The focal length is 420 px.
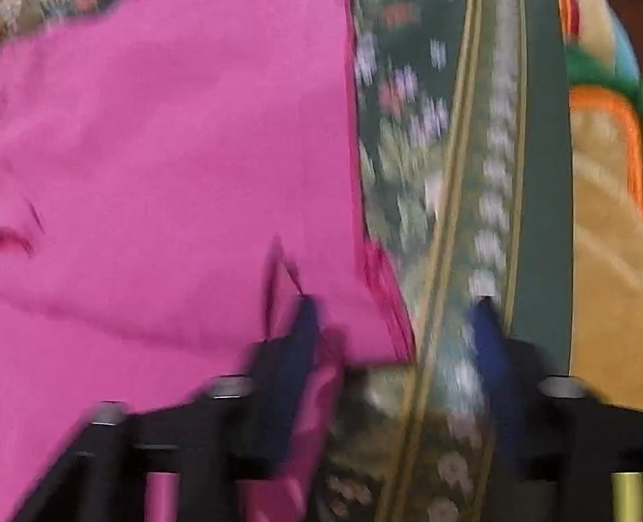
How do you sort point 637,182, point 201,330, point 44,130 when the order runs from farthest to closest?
1. point 44,130
2. point 637,182
3. point 201,330

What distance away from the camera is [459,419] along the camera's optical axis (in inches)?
5.80

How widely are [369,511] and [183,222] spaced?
14.3cm

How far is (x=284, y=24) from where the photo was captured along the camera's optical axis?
0.227m

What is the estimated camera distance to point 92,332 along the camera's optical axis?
0.555 feet

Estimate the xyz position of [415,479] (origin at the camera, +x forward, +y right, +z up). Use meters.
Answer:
(0.141, 0.032, -0.084)

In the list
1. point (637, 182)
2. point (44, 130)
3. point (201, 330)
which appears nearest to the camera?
point (201, 330)

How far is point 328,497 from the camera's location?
14.2 cm

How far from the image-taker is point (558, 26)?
207mm

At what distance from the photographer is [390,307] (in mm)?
168

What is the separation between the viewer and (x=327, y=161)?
0.628ft

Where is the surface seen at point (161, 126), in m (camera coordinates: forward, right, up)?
(0.214, -0.091, 0.071)

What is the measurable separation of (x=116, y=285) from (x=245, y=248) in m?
0.063

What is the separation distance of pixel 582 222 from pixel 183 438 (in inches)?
7.54

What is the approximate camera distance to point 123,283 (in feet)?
0.565

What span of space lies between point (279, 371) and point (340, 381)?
72 mm

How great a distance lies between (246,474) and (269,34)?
23.3cm

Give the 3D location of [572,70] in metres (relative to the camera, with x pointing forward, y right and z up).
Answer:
(0.196, 0.147, 0.111)

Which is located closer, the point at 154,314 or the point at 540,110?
the point at 154,314

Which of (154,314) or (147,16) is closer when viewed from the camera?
(154,314)

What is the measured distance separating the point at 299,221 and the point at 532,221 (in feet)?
0.346

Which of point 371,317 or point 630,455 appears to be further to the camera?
point 371,317

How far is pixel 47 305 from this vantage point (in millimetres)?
176
